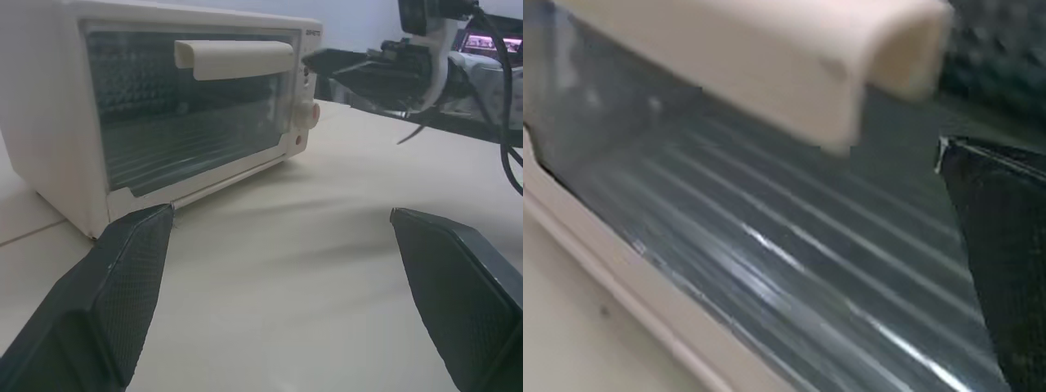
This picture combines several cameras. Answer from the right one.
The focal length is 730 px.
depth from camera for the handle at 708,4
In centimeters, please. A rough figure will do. approximately 15cm
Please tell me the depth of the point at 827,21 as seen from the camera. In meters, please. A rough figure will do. approximately 0.13m
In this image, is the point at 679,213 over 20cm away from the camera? yes
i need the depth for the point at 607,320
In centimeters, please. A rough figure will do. approximately 28cm
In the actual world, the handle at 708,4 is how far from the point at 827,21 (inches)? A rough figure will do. approximately 1in
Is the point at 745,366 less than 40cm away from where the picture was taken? yes
